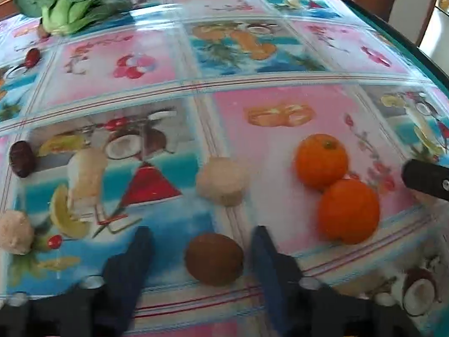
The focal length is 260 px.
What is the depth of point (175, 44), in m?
0.240
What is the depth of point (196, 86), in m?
0.197
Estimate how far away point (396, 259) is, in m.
0.113
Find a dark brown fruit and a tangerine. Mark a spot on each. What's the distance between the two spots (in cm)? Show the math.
Dark brown fruit: at (213, 257), depth: about 10.2 cm
Tangerine: at (347, 215), depth: about 10.4 cm
Difference across the image: about 6.3 cm
Depth difference = 10.4 - 10.2 = 0.2 cm
Total distance = sqrt(difference across the image^2 + depth difference^2) = sqrt(6.3^2 + 0.2^2) = 6.3 cm
